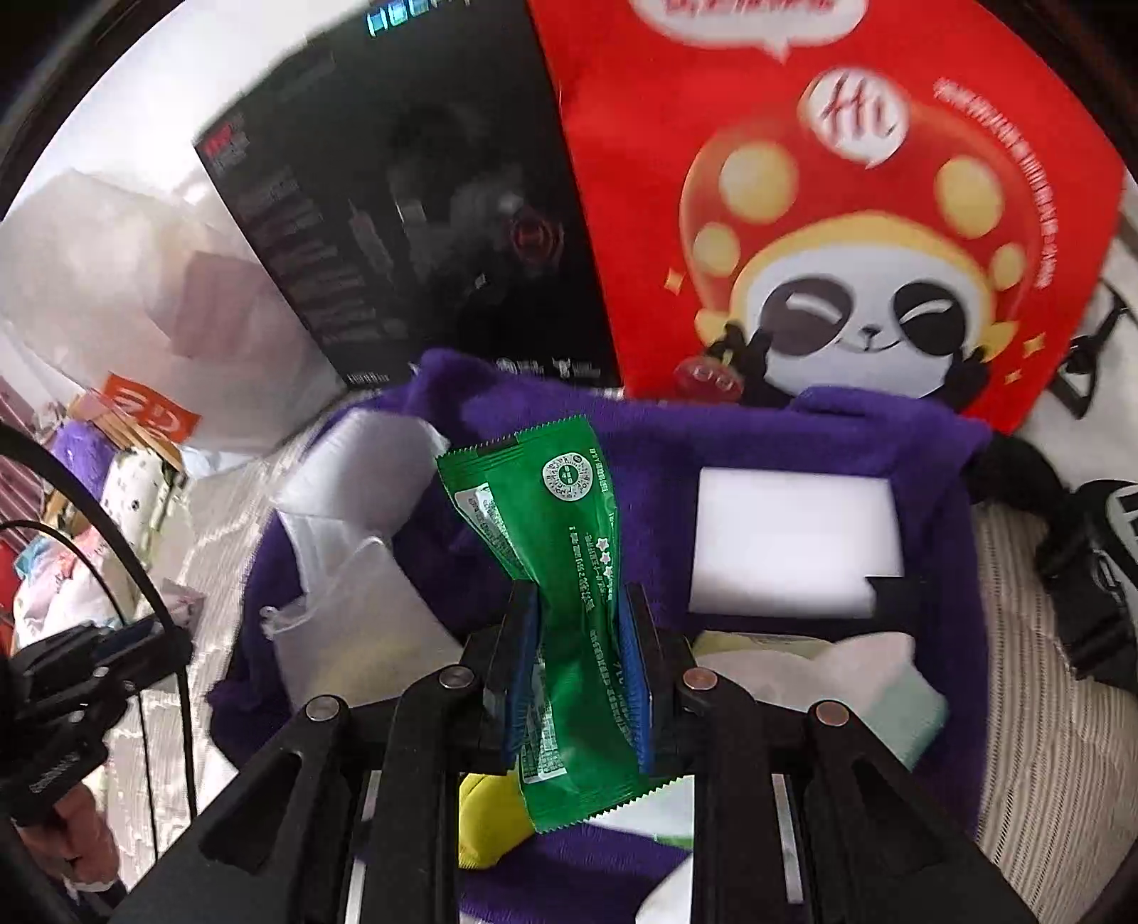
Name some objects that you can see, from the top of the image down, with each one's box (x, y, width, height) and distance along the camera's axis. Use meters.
purple towel: [210, 350, 780, 574], 0.185 m
white rectangular box: [690, 468, 213, 150], 0.141 m
white plastic bag: [262, 538, 200, 171], 0.152 m

